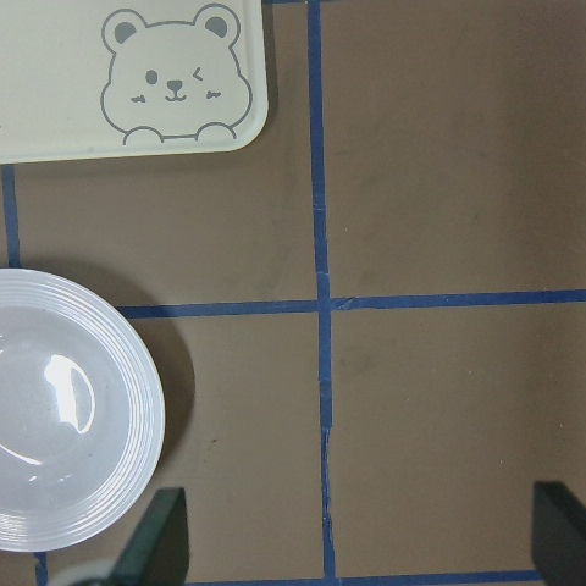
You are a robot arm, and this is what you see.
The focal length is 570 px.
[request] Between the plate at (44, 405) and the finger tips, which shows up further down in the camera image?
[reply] The finger tips.
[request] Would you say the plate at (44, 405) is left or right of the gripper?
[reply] Left.
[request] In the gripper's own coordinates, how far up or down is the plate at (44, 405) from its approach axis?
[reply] Down 2.7in.
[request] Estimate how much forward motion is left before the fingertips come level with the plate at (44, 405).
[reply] 11.7in.
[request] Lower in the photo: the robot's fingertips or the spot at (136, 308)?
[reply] The robot's fingertips.
